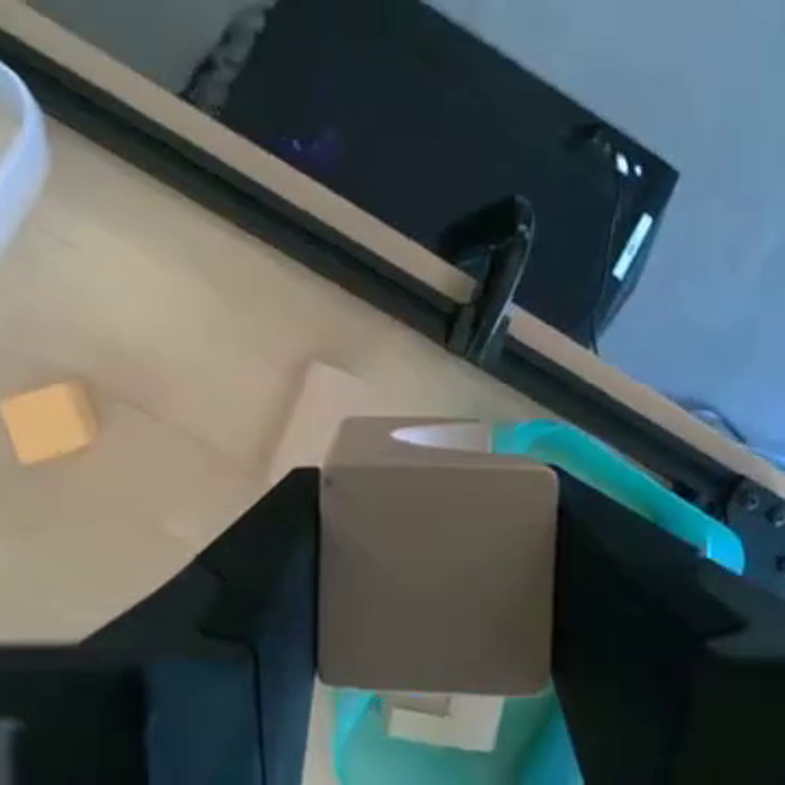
the orange block at <51, 424> physical width = 0.036 meters
